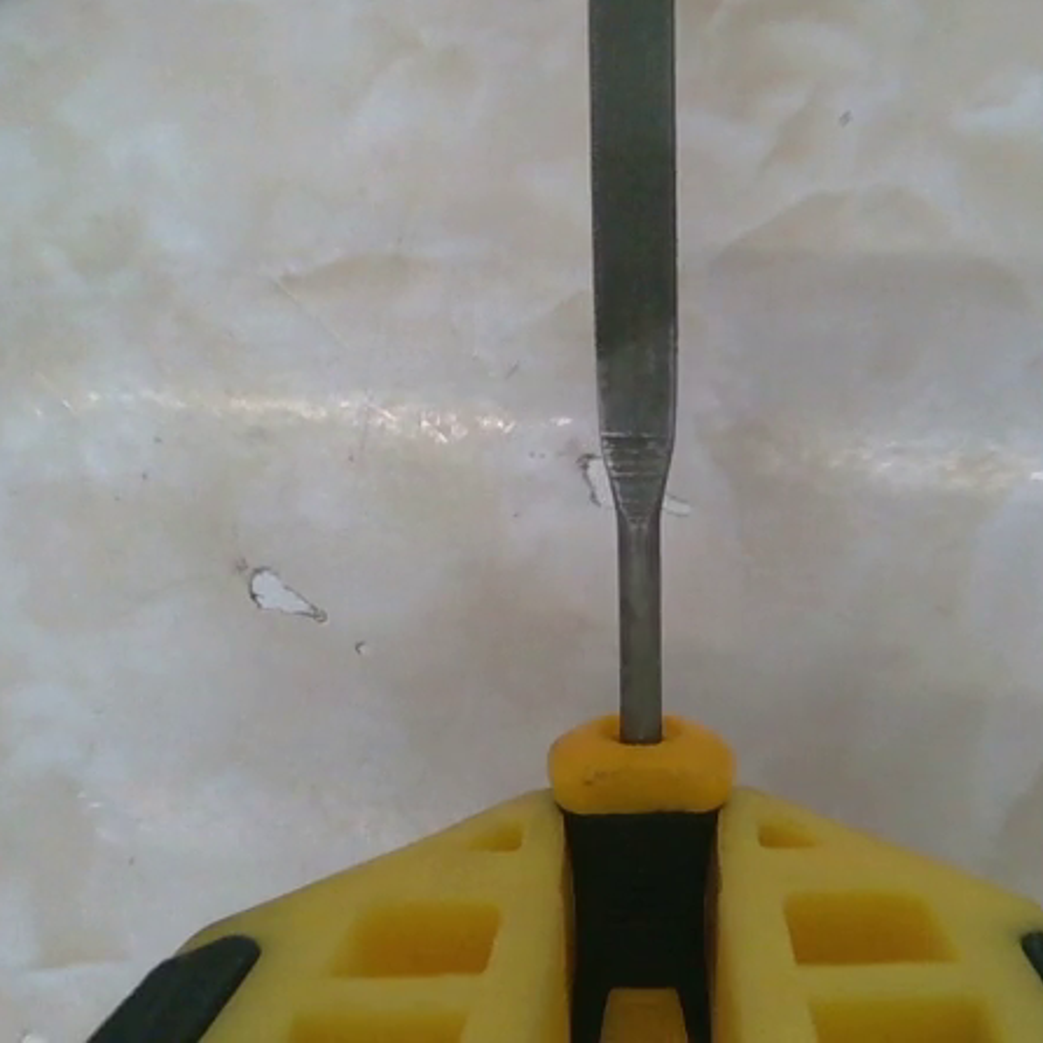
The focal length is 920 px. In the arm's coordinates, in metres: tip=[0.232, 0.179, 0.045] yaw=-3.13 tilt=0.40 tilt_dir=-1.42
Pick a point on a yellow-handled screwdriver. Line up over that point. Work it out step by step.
Yellow-handled screwdriver: pixel (646, 901)
Spot straight below the gripper: (635, 839)
Offset right in the picture ≈ 0.001 m
Offset up in the picture ≈ -0.002 m
Picture right, in the arm's axes = (cos(yaw), sin(yaw)) = (cos(-3.13), sin(-3.13)) = (-1.000, -0.012)
Picture up, in the arm's axes = (-sin(yaw), cos(yaw)) = (0.012, -1.000)
Move = offset right · picture right + offset up · picture up = 0.001 · (-1.000, -0.012) + (-0.002) · (0.012, -1.000) = (-0.001, 0.002) m
Target = tip + move = (0.232, 0.179) + (-0.001, 0.002) = (0.231, 0.181) m
Distance to move = √((-0.001)² + 0.002²) = 0.002 m
Already lined up (within 0.02 m)? 0.002 < 0.02, so yes
